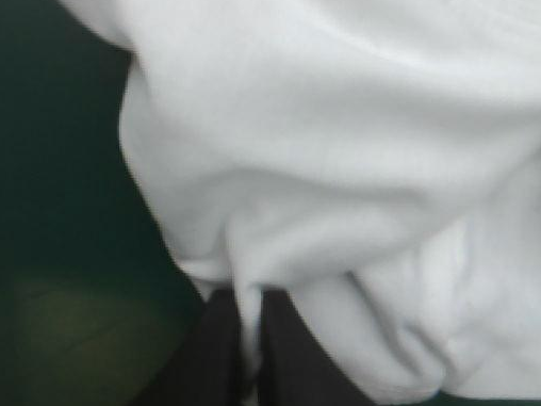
Does pixel (114, 399) or pixel (39, 54) sit farther from the camera? Reply in plain English.

Pixel (114, 399) is farther.

Guess how far pixel (45, 291) is from the lens. I need it in millimetres. Reply in plain English.

About 114 mm from the camera.

How far from the camera would you say pixel (209, 291) is, in millimetres? Reply in plain English.

119 mm from the camera.

Could you tell me how far apart pixel (333, 272) and pixel (320, 146) really are, in millimetres? Reply in plain English.

The distance is about 29 mm.

Could you estimate how far pixel (435, 193) is from the camera, in millimetres? Reply in plain English.

Pixel (435, 193) sits about 113 mm away.

distance camera pixel (333, 272)
I need it in millimetres. Reply in plain English.

Somewhere near 118 mm.

How far into the scene is pixel (320, 146), counting from the camera, in millimetres? Reply in plain English.

108 mm from the camera.

